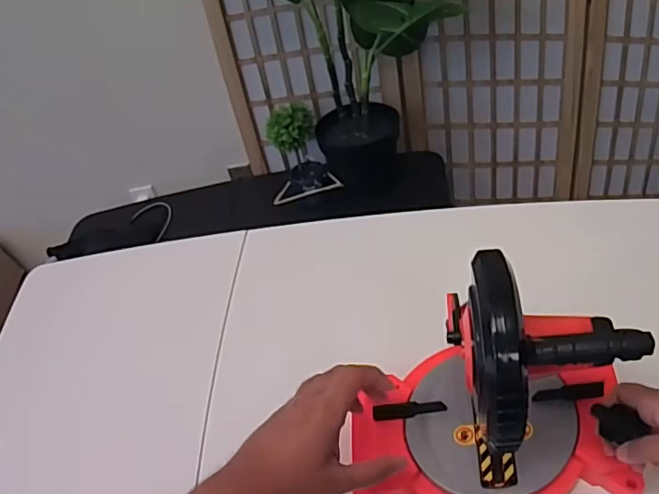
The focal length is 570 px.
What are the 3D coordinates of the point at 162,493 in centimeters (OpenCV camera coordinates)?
(-17.8, 23.5, 51.5)

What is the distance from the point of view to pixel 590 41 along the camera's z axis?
110.3cm

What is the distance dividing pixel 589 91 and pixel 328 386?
3.572ft

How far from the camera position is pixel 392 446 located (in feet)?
1.52

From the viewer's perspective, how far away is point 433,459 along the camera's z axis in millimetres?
445

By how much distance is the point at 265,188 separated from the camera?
1405 millimetres

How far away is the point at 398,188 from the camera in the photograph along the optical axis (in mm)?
1279

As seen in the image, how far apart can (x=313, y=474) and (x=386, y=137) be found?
94.1 cm

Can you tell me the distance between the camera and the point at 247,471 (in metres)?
0.37

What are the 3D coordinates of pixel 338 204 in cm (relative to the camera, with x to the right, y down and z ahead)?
(1.7, -9.2, 122.6)

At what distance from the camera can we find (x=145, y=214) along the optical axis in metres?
1.44

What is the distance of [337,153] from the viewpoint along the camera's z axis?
126.1 centimetres

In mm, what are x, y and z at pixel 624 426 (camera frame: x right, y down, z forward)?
(218, 131, 367)

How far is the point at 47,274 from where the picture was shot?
2.706 ft
